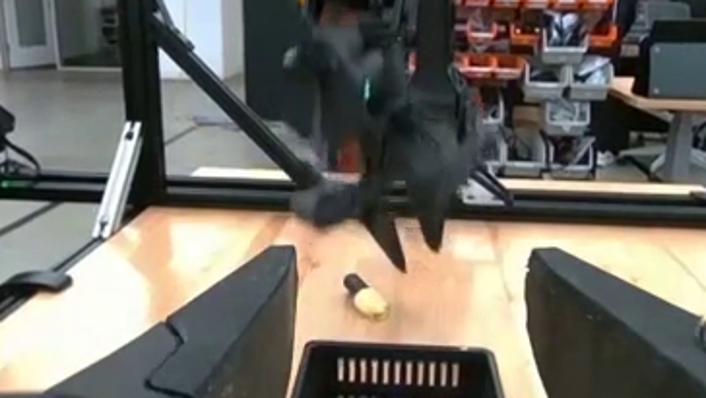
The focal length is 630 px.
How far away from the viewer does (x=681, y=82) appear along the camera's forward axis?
7.054 feet

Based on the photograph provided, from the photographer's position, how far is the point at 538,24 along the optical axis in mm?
2170

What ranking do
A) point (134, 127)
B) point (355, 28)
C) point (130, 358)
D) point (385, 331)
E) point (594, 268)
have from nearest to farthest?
point (130, 358) < point (594, 268) < point (355, 28) < point (385, 331) < point (134, 127)

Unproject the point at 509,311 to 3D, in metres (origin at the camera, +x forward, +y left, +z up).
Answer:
(0.546, -0.133, -0.095)

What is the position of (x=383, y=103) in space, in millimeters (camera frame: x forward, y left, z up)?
(441, -21, 67)

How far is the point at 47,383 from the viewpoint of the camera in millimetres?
446

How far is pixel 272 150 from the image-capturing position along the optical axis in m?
0.798

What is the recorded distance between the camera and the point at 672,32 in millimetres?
2119

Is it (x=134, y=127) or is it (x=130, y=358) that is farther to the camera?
(x=134, y=127)

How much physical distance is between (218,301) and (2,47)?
5.964 meters

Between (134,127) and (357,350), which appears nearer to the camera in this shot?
(357,350)

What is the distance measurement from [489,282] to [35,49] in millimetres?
5536

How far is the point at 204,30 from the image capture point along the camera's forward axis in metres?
4.934

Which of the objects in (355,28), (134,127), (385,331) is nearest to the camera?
(355,28)

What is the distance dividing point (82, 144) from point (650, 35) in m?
2.635

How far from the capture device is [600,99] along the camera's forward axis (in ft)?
7.635

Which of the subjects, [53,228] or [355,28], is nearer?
[355,28]

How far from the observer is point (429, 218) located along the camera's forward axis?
1.799 ft

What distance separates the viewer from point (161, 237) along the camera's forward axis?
0.708m

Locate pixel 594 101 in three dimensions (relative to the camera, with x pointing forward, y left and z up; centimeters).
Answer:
(233.7, -90.2, 36.4)

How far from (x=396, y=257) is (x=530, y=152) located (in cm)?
186.5

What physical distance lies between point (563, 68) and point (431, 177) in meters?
1.886

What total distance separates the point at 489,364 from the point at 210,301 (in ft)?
1.045
